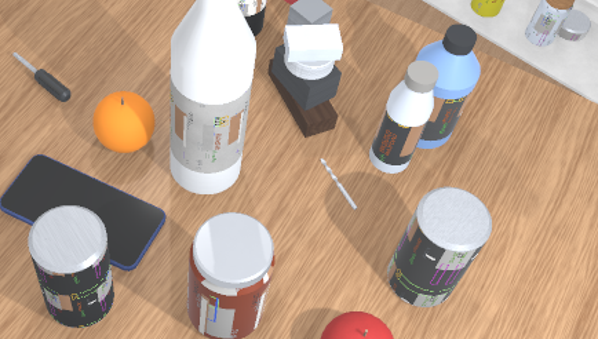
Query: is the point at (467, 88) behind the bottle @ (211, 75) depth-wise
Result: yep
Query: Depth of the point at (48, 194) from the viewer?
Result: roughly 81.9 cm
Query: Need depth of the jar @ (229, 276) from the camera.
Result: roughly 66.5 cm
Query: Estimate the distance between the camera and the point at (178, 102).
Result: roughly 74.9 cm
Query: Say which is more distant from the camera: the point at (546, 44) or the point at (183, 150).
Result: the point at (546, 44)
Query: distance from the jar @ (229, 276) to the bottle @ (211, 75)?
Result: roughly 17.3 cm
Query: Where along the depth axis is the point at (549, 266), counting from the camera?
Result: roughly 86.2 cm
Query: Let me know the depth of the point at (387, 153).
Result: roughly 87.6 cm
